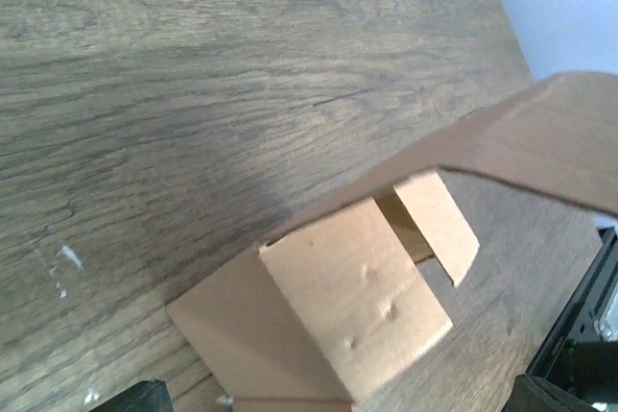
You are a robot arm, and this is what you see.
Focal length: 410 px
In a sideways sweep starting at the far right edge of the camera view, does the gripper line up with the white fleck at x=66, y=250 before or after its current spot?
=> after
A hand reaching in from which edge of the photo is less likely to knock the white fleck at x=66, y=250, left or right?
=> right
